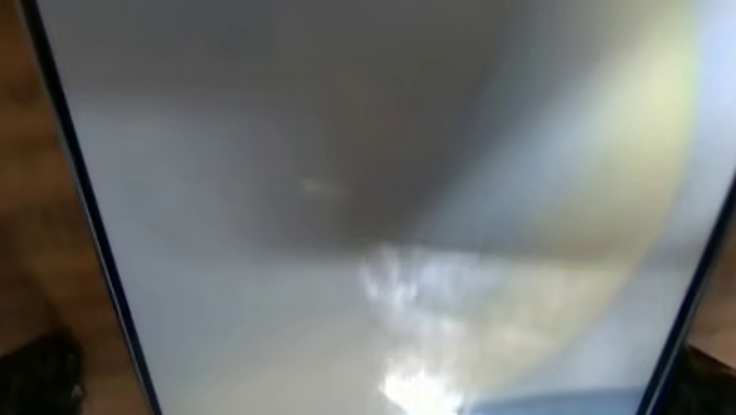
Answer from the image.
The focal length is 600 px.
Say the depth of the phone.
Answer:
2.3 inches.
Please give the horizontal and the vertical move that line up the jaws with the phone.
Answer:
0.2 inches right / 2.2 inches up.
